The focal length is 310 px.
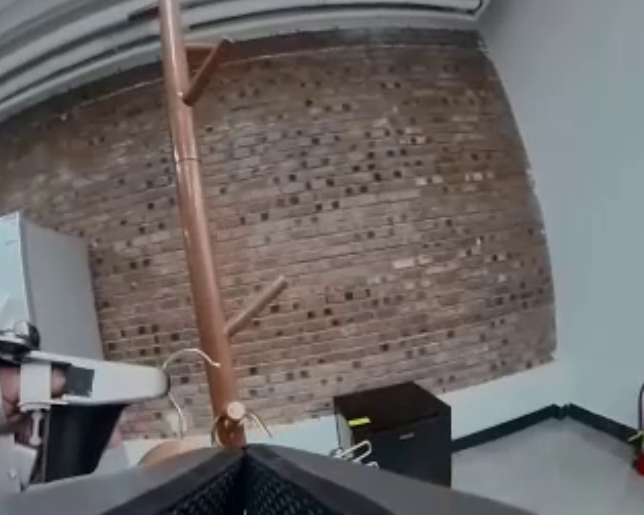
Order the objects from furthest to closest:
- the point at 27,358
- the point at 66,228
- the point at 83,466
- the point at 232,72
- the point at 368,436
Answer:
the point at 232,72
the point at 66,228
the point at 368,436
the point at 83,466
the point at 27,358

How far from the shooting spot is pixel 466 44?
6.160 feet

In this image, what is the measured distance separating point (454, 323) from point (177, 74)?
1.658m

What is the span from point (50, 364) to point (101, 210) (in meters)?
1.635

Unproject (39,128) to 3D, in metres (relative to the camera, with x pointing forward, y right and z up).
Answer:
(1.368, -1.682, 0.883)

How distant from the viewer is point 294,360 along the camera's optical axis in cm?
146.4

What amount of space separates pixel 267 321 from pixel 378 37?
1810 mm

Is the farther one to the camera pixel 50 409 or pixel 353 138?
pixel 353 138

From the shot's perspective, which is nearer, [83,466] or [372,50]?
[83,466]

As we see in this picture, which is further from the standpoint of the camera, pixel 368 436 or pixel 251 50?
pixel 251 50

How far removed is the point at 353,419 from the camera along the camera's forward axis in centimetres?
116.1

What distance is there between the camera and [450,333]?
1.610m

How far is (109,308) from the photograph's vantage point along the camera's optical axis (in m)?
1.343

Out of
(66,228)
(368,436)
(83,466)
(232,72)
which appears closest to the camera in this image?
(83,466)

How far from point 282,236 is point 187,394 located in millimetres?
946

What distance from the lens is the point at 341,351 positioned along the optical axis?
1.505 metres

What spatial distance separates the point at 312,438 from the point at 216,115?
178.1 centimetres

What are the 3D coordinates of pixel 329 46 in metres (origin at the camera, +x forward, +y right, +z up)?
(1.709, 0.090, 1.253)

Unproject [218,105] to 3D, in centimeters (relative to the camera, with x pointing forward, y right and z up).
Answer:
(156.0, -53.1, 84.7)

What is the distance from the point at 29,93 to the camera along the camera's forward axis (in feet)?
3.933

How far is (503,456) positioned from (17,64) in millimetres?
3316

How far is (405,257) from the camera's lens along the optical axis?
161.2 cm

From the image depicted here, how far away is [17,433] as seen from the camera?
114 millimetres
